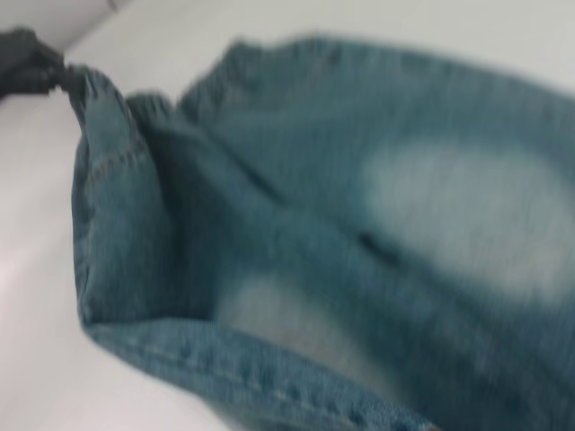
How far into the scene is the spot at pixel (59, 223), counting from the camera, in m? 0.539 meters
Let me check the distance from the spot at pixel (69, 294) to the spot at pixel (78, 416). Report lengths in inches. 4.7 inches
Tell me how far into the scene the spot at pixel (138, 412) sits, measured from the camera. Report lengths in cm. 38.1 centimeters
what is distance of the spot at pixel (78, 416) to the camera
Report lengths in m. 0.400 meters
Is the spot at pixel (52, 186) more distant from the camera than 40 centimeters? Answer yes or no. Yes
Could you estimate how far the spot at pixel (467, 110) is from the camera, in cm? 41.5 centimeters
